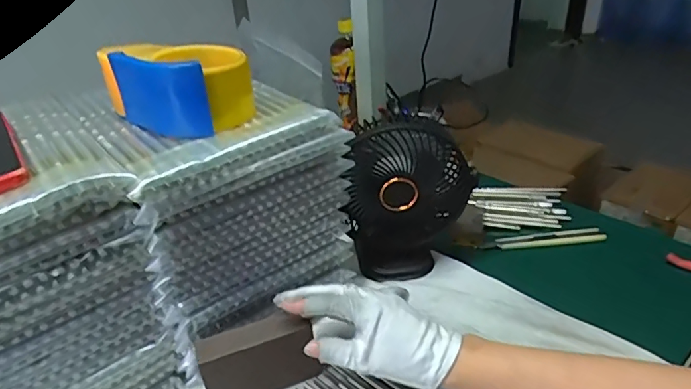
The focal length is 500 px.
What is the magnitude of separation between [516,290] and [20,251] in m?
0.448

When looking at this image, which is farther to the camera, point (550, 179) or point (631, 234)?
point (550, 179)

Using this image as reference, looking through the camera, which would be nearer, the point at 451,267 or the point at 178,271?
the point at 178,271

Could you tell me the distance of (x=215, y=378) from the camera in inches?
16.63

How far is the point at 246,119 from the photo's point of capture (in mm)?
435

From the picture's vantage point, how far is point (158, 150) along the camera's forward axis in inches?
15.69

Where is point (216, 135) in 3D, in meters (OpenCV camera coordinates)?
(-0.105, -0.048, 0.409)

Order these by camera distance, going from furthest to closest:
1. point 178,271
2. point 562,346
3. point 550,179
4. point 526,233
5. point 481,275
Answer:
point 550,179
point 526,233
point 481,275
point 562,346
point 178,271

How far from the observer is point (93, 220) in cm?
36.6

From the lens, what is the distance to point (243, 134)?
0.406 metres

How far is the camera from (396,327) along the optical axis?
400mm

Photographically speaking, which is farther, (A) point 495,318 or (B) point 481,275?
(B) point 481,275

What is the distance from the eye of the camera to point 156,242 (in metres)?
0.387

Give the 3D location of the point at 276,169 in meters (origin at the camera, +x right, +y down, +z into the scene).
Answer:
(-0.057, -0.020, 0.414)

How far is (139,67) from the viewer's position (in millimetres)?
404

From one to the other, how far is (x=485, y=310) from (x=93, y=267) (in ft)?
1.171

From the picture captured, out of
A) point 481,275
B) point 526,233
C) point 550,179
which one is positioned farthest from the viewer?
point 550,179

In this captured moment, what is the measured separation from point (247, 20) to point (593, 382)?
2.690 feet

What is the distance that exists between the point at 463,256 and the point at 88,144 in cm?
40.6

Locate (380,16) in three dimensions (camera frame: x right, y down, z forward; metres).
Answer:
(0.048, -0.241, 0.679)

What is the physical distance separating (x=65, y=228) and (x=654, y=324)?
22.28 inches

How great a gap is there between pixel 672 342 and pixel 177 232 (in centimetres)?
50.6

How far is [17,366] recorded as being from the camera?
1.197 ft
